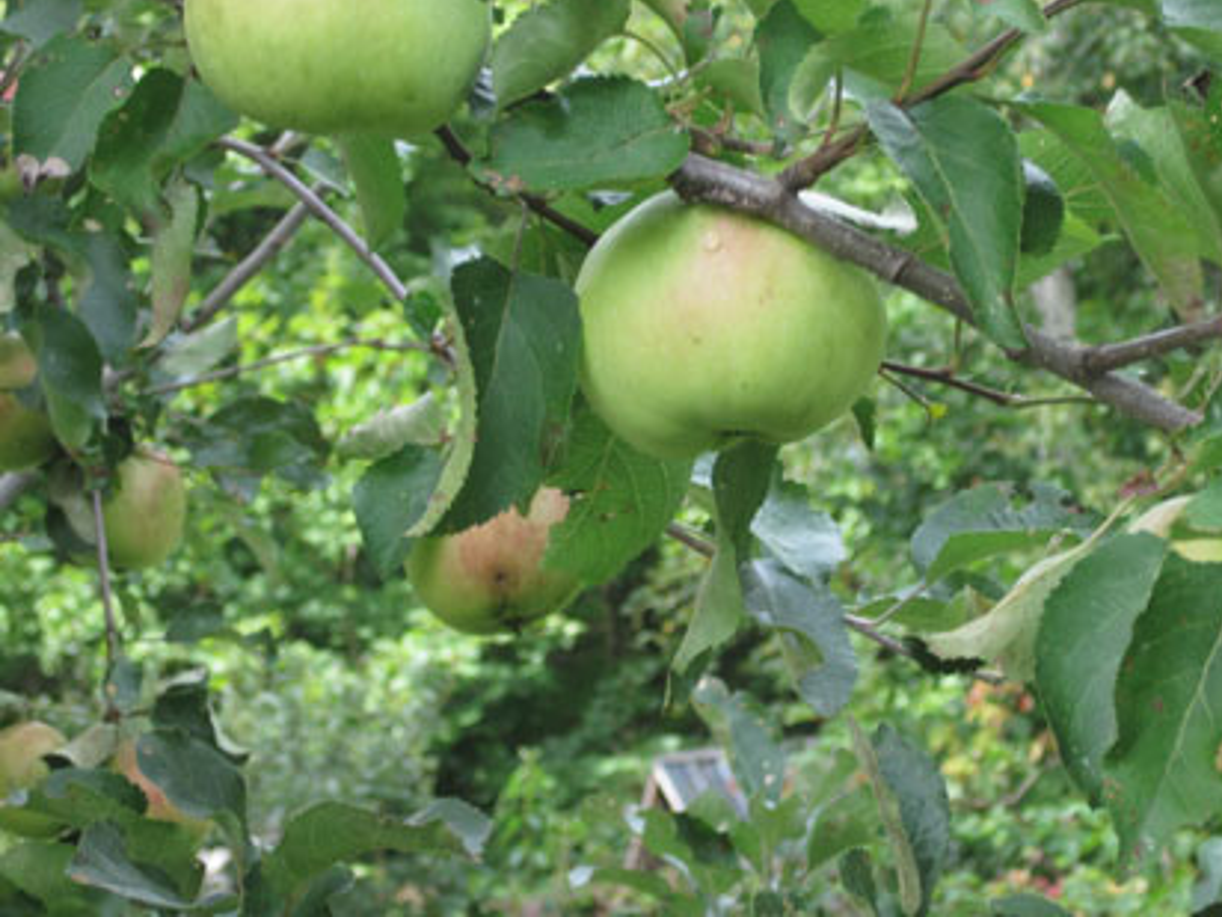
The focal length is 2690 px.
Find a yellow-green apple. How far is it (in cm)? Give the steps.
Position in the image: (722, 330)
Edges: (582, 313), (882, 348)
Size in the image = √((882 - 582)² + (348 - 313)²) = 302 px
Real size ≈ 8.0 cm
Depth = focal length × real size / size in the image = 2690 × 8.0 / 302 = 71.3 cm
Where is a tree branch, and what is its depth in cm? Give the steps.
Position in the image: (915, 280)
Edges: (689, 161), (1193, 422)
Size in the image = √((1193 - 689)² + (422 - 161)²) = 568 px
Real size ≈ 15.2 cm
Depth = focal length × real size / size in the image = 2690 × 15.2 / 568 = 72.0 cm
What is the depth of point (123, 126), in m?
0.81
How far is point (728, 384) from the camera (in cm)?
70.5
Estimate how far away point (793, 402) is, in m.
0.71
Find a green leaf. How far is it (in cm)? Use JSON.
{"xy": [1193, 692], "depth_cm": 67.1}
